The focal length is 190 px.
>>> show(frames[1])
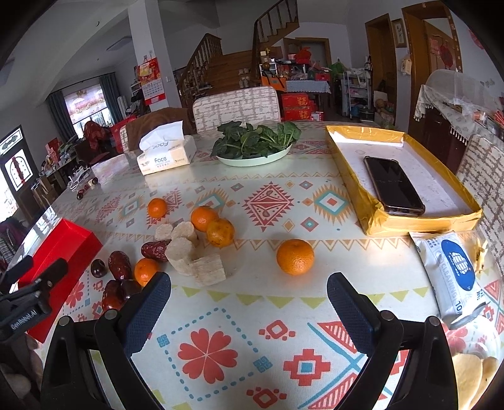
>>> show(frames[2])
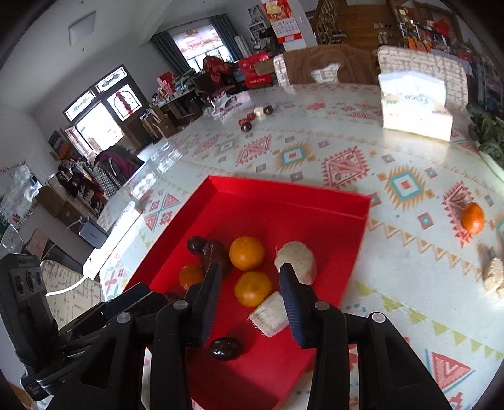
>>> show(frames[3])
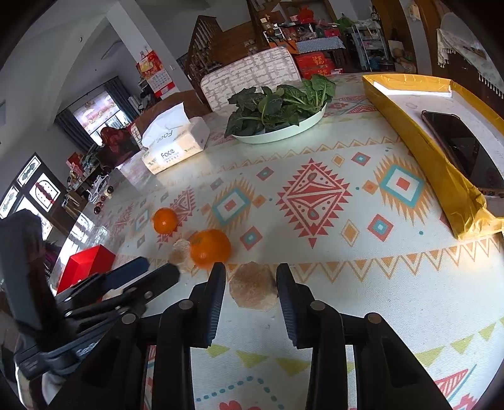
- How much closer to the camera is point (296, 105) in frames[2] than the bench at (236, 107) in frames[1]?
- 35.7 cm.
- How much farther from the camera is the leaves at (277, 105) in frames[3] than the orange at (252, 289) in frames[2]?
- 6.4 cm.
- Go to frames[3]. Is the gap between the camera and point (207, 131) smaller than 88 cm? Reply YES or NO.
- YES.
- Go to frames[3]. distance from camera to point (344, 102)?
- 26.7 cm.
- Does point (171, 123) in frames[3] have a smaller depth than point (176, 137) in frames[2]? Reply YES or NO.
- YES.
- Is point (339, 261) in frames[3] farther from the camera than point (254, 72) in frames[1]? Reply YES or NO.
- NO.
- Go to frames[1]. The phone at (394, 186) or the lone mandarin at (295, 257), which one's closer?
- The lone mandarin.
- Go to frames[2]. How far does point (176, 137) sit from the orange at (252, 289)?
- 71.5 cm.
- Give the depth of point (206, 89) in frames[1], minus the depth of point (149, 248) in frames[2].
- 279.4 cm.
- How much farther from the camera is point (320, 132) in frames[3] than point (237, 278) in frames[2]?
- 3.9 cm.
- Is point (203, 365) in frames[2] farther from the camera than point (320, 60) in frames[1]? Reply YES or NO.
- NO.
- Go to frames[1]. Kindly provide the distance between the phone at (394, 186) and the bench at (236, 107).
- 78.2 cm.
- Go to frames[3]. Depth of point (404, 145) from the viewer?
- 15.8 cm.
